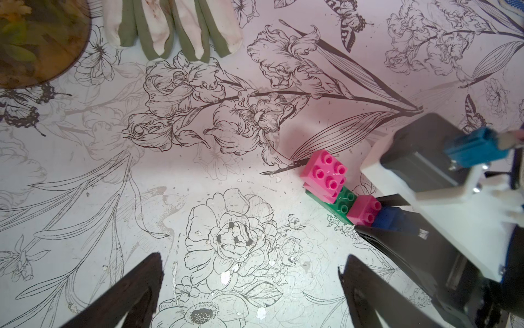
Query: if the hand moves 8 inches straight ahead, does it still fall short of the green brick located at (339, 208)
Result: no
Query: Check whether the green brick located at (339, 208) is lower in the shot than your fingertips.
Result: no
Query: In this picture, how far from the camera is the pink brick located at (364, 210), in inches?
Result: 8 inches
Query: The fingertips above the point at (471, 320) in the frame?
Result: yes
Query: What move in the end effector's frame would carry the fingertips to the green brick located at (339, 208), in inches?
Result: 4 inches right; 2 inches down; 4 inches forward
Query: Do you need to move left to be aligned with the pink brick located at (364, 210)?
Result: no
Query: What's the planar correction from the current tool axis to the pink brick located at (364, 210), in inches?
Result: 5 inches right; 2 inches down
